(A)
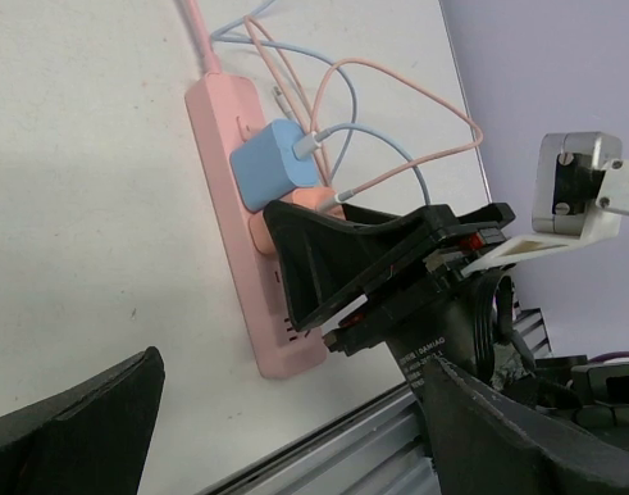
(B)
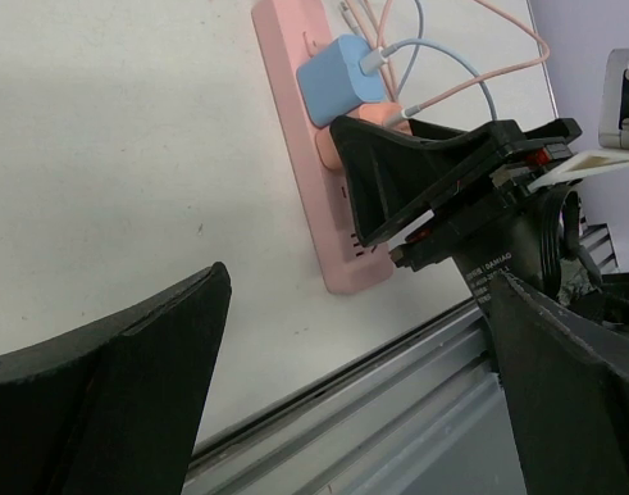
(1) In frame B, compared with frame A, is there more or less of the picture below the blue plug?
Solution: more
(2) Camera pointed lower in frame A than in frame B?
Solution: no
